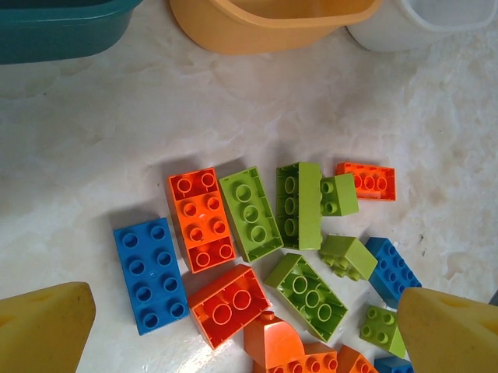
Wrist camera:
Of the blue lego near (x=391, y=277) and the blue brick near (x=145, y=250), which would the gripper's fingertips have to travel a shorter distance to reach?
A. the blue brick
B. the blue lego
A
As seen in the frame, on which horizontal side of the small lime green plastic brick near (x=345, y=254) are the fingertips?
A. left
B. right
A
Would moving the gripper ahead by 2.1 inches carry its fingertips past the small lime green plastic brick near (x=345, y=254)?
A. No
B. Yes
A
